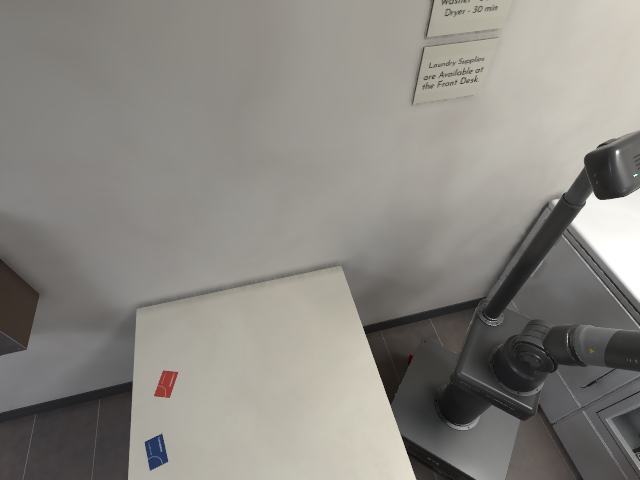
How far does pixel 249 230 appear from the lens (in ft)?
4.26

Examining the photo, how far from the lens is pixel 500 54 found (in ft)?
3.33

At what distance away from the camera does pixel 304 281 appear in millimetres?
1534

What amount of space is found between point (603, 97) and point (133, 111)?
1395mm

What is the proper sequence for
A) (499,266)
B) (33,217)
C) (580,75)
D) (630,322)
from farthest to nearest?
(499,266), (630,322), (580,75), (33,217)

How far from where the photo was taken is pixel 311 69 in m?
0.92

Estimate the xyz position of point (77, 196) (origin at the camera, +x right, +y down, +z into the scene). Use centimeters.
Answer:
(-64.9, -11.6, 102.7)

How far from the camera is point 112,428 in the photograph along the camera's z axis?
1.90 metres

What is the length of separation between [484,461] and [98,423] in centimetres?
180.2

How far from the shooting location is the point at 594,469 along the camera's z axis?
1647 millimetres

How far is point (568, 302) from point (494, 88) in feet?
3.31

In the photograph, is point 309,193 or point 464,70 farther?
point 309,193

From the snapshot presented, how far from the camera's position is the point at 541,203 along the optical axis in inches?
63.87

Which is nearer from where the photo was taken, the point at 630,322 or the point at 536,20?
the point at 536,20

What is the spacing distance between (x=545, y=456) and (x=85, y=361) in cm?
215.5

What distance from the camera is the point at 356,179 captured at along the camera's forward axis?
4.067 feet

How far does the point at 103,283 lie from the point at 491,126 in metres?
1.39

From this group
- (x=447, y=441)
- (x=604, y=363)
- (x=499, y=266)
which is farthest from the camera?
(x=499, y=266)

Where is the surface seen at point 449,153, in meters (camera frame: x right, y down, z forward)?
(0.423, -0.283, 1.254)

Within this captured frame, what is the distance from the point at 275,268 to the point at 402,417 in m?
0.85

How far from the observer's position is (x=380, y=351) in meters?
2.14

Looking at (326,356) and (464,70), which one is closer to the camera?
(464,70)

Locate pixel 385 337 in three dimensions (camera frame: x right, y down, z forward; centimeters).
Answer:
(37.4, 55.6, 219.2)
